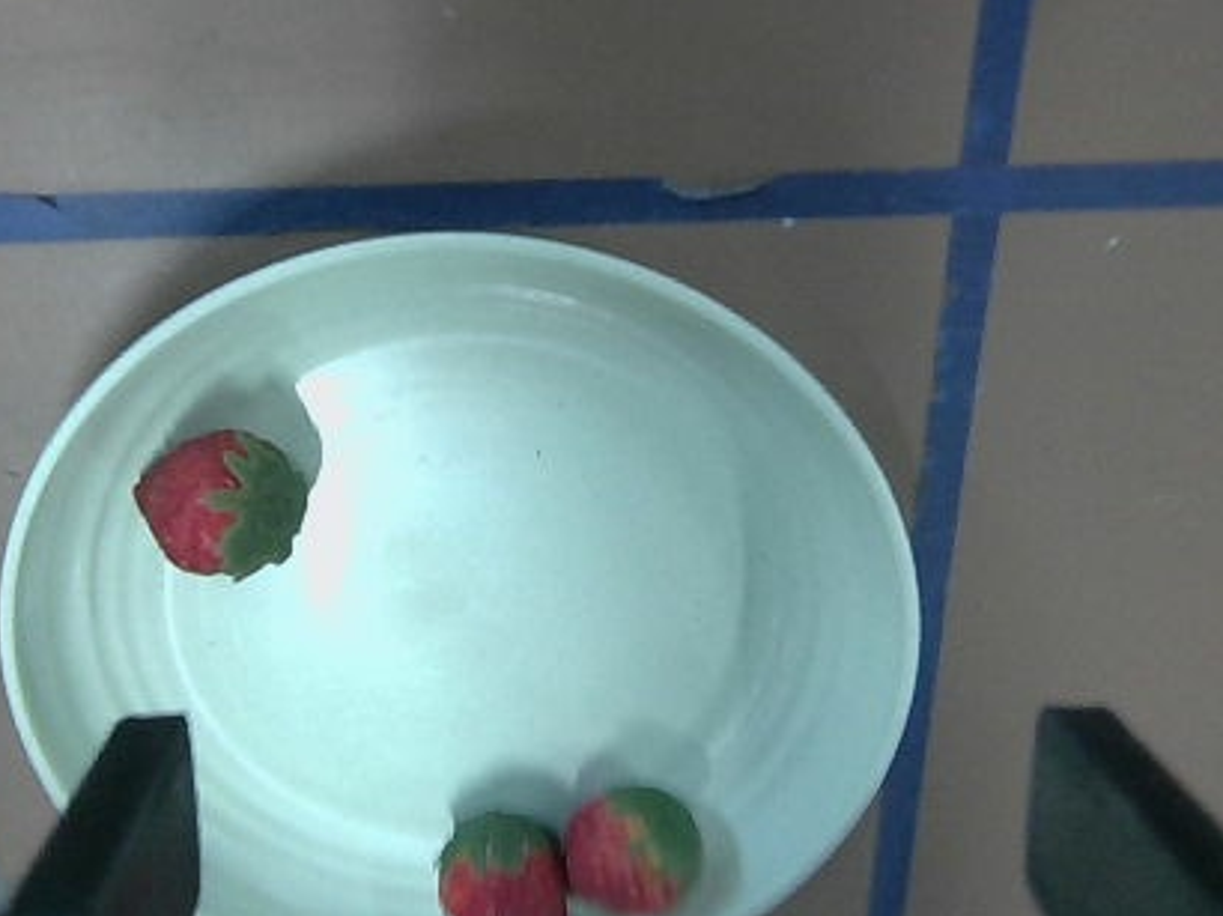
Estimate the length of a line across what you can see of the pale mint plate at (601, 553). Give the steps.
Actual span ≈ 19.4 cm
Edges: (1, 619), (917, 619)
Span in pixels = 917 − 1 = 916 px
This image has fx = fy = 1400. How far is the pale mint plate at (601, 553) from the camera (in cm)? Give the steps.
Distance = focal length × actual span / span in pixels = 1400 × 19.4 / 916 = 29.7 cm
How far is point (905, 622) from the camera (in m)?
0.300
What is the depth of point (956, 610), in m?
0.327
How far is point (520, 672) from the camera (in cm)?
32.7
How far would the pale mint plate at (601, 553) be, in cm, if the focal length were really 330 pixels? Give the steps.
Distance = focal length × actual span / span in pixels = 330 × 19.4 / 916 = 7.0 cm
